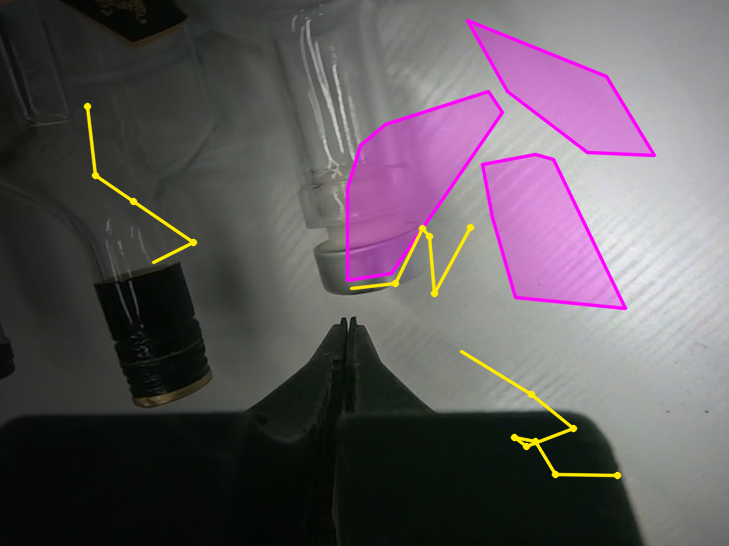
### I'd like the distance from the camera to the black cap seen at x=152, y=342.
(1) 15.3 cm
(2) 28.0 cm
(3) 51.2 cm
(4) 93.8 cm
1

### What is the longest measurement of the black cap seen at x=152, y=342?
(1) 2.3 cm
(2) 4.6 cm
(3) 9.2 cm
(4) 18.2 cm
2

